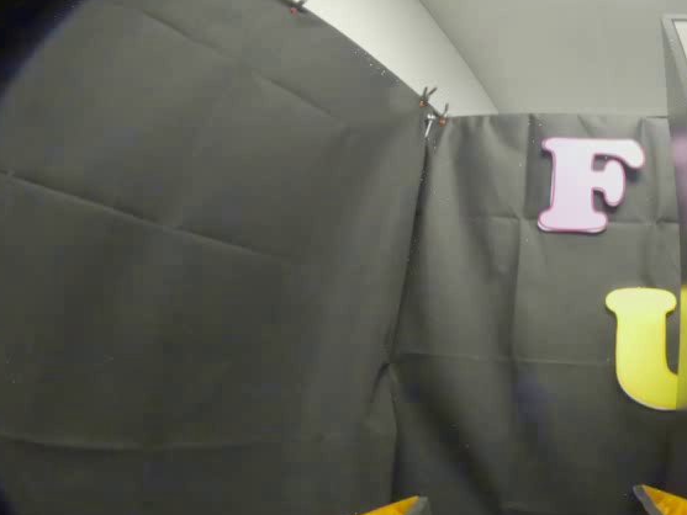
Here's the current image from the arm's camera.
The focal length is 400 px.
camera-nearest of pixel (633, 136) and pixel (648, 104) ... Pixel (633, 136)
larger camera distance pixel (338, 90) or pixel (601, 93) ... Pixel (601, 93)
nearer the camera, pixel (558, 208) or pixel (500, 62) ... Pixel (558, 208)
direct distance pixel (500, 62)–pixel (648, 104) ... 112 centimeters
